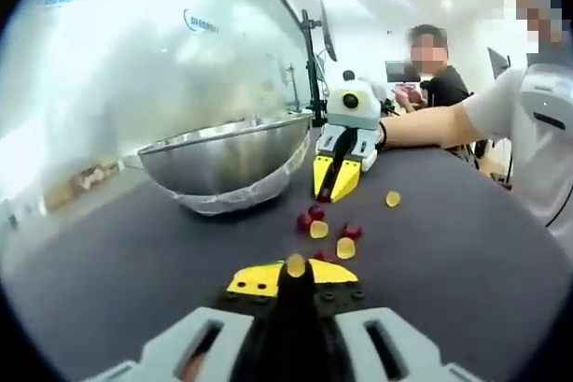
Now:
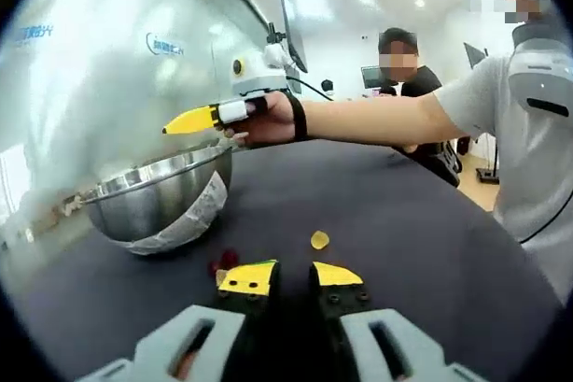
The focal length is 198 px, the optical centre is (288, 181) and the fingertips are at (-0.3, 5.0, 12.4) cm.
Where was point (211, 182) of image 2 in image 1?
[298, 142]
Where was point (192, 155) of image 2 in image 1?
[260, 120]
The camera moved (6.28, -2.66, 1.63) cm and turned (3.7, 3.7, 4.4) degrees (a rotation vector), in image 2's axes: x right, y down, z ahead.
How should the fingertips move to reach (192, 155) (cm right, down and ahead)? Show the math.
In image 1: (260, 120)
Lens distortion: too large to triangulate
Estimated depth ≈ 27.8 cm
Right of the camera ≈ -14.8 cm
Down from the camera ≈ -4.0 cm
Offset = (right, down, depth) - fingertips = (-14.8, -4.0, 27.8) - (-0.3, 5.0, 12.4) = (-14.5, -9.0, 15.4) cm
Would closing now pinch that exact spot? no
